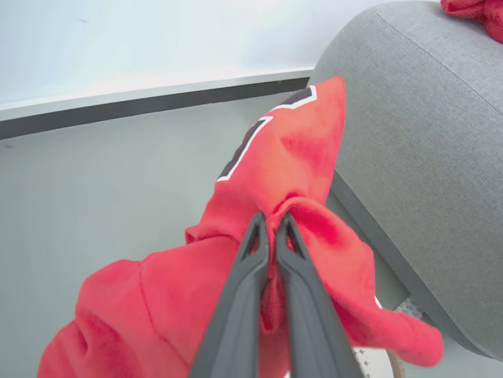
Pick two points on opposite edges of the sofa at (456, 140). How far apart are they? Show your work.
Physical size ≈ 49.0 cm
Edge pixels: (456, 19), (456, 341)
Size in pixels = 341 − 19 = 322 px
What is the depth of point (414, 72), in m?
0.329
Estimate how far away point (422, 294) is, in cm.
42.7
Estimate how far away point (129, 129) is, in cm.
55.0
